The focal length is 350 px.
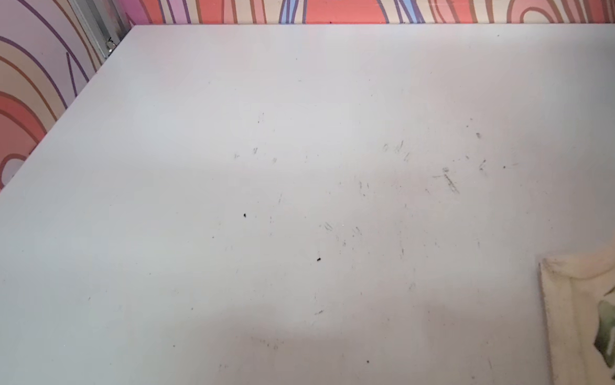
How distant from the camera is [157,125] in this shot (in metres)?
0.293

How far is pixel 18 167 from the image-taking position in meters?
0.343

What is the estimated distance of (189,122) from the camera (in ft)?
0.958

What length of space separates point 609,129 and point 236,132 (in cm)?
27.5

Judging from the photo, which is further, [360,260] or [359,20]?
[359,20]

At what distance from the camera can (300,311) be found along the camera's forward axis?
0.593 feet

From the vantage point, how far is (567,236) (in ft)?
0.636

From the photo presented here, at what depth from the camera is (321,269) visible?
0.195 metres

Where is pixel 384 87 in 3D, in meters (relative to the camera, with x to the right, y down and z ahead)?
(0.067, -0.082, 0.300)

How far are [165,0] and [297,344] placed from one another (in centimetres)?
40.4

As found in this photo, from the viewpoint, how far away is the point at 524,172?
8.95 inches

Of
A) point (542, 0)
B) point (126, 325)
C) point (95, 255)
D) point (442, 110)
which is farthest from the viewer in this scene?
point (542, 0)

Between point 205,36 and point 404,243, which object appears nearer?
point 404,243

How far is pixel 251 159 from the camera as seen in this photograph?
0.257 meters

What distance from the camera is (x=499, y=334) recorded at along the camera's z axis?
0.537 ft

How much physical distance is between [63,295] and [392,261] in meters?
0.183

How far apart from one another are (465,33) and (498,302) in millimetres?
268

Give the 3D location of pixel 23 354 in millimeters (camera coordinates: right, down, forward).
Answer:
(-141, 76, 181)

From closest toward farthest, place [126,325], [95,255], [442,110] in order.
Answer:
[126,325]
[95,255]
[442,110]

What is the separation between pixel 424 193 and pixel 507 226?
0.052 metres

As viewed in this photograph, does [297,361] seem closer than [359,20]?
Yes

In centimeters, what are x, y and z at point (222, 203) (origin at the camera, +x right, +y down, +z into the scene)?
(-5.4, 0.7, 23.3)

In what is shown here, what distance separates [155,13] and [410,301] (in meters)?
0.425
